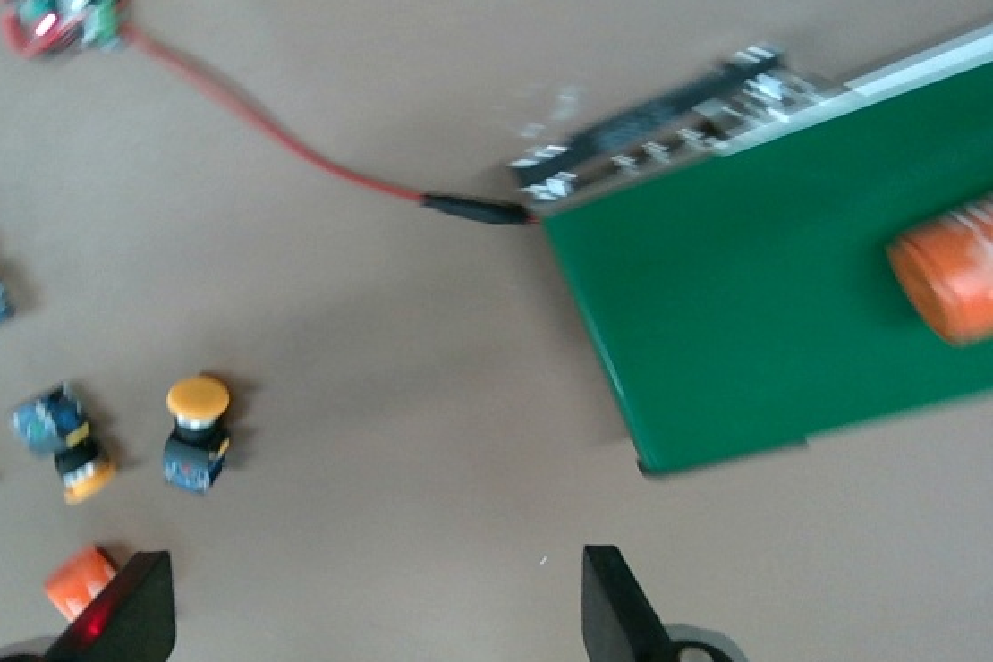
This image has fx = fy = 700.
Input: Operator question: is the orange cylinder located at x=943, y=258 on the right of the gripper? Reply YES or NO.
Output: YES
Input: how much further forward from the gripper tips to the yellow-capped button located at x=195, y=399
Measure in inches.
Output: 11.3 in
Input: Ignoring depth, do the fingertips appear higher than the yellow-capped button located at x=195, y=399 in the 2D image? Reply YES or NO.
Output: NO
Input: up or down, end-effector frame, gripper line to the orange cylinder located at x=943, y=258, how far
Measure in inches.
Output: up 2.7 in
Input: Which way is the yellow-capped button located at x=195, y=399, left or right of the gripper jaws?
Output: left
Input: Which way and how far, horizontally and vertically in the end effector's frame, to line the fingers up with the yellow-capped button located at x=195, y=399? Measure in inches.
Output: left 5.5 in, then down 1.1 in
